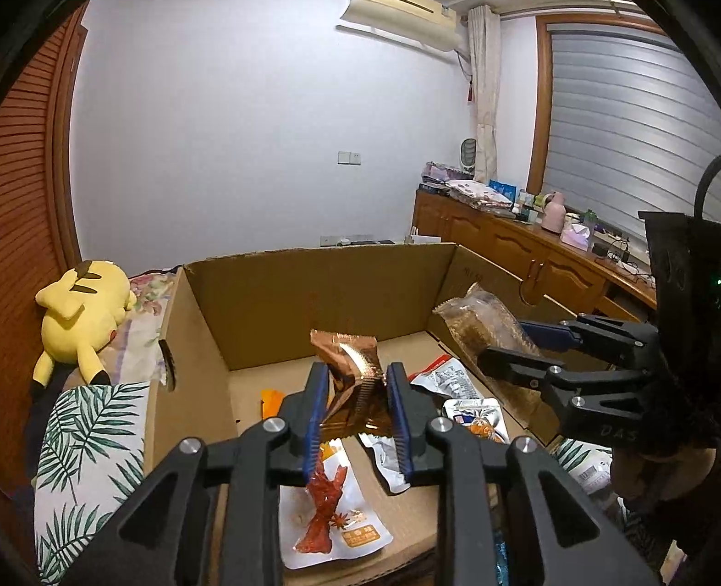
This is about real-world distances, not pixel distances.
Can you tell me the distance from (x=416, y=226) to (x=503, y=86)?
4.599 ft

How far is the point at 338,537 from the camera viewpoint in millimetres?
133

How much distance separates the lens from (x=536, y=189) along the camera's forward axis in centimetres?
156.0

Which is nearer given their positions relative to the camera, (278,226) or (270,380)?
(270,380)

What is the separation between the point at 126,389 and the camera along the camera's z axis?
21.0cm

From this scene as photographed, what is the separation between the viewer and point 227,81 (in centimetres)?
119.1

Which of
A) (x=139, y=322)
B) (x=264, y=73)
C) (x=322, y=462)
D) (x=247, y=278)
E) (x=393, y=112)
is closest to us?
(x=322, y=462)

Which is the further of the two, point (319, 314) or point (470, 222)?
point (470, 222)

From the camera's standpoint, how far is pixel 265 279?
24.6cm

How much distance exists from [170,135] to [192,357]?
69.15 inches

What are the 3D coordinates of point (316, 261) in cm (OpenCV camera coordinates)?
(-4.1, -3.0, 26.2)

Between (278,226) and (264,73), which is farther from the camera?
(278,226)

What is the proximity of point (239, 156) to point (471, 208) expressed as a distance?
1.499 m

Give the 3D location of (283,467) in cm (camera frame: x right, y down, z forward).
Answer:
(-2.1, 4.8, 6.5)

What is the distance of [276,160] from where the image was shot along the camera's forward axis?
1.602m

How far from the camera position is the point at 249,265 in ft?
0.767

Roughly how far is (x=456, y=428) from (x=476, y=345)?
9.6 centimetres

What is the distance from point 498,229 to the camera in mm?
1475

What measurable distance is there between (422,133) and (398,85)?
0.433 m

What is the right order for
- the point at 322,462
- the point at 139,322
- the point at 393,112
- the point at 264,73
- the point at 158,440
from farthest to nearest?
the point at 393,112 > the point at 264,73 > the point at 139,322 > the point at 322,462 > the point at 158,440

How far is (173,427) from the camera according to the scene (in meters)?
0.097

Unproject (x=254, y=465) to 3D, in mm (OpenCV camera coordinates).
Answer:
(-28, 45, 60)

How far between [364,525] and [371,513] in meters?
0.011
